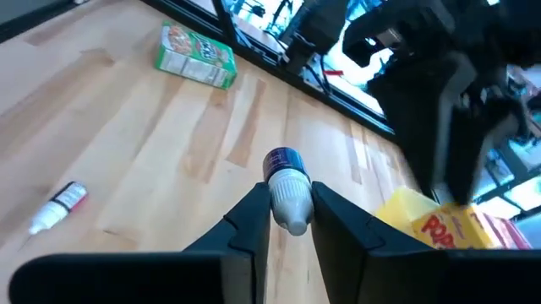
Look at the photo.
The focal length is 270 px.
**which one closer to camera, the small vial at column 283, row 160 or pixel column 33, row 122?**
the small vial at column 283, row 160

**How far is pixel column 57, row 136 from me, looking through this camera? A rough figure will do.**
27 centimeters

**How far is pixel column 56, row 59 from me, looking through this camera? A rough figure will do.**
33 centimeters

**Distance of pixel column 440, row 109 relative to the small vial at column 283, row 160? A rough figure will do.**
11 centimeters

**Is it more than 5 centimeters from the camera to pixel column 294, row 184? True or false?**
true

